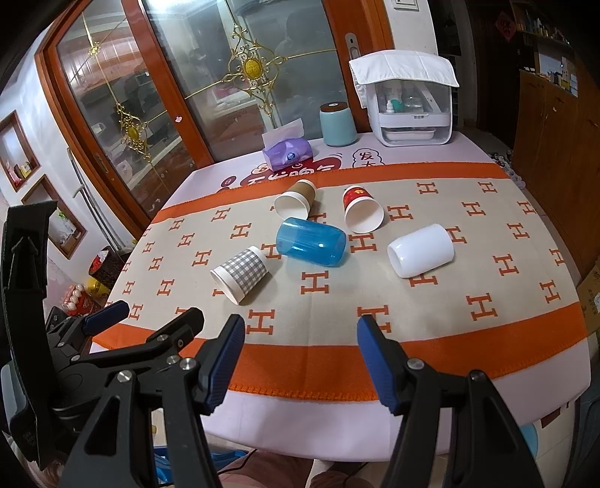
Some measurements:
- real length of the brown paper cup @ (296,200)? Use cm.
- 9.7 cm
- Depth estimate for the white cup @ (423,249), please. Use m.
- 0.296 m
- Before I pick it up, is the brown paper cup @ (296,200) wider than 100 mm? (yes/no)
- No
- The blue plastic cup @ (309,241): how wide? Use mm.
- 65 mm
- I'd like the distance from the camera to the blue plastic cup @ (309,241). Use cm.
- 36.6 cm
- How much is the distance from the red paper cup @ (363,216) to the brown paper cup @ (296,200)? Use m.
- 0.133 m
